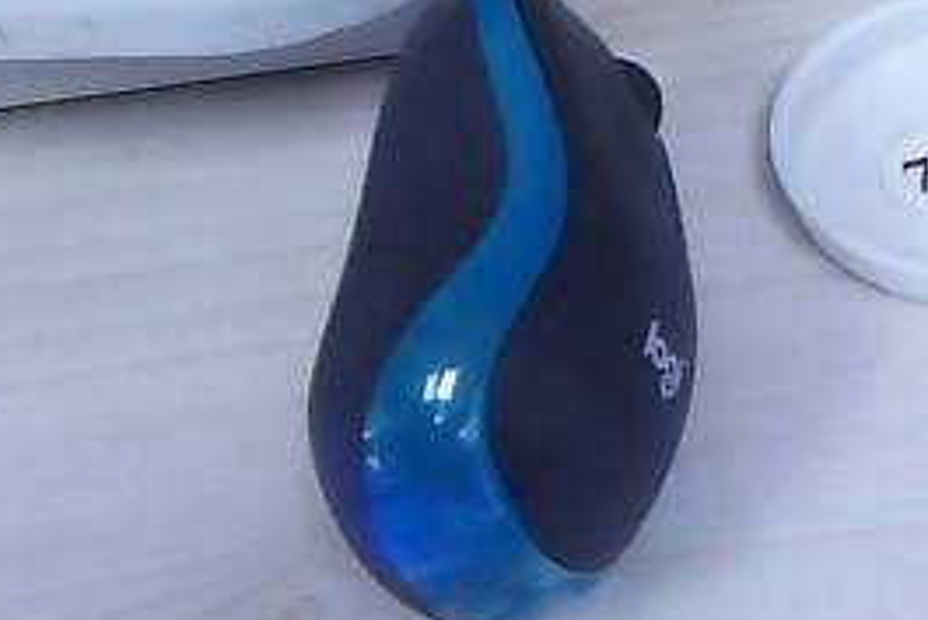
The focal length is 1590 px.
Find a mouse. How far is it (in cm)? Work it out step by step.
Position in the image: (502, 373)
Opposite edges: (345, 259), (694, 349)
Apparent size = sqrt((694 - 345)^2 + (349 - 259)^2) = 360 px
Real size: about 4.6 cm
Distance = focal length * real size / apparent size = 1590 * 4.6 / 360 = 20.3 cm
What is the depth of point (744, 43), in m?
0.281
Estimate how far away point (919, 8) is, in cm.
27.6
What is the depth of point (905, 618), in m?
0.209
